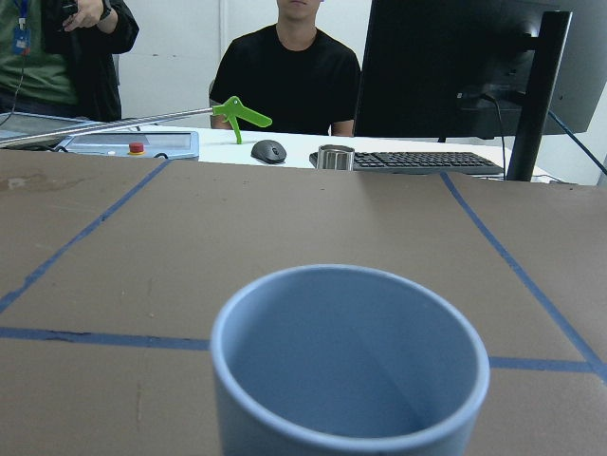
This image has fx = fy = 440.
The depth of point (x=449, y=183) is 0.616m.
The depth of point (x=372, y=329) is 0.165m.
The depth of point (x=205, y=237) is 0.419m.
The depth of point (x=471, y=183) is 0.624m.
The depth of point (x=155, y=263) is 0.368m.
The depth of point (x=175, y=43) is 2.349m.
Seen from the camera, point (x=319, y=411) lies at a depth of 0.181m.
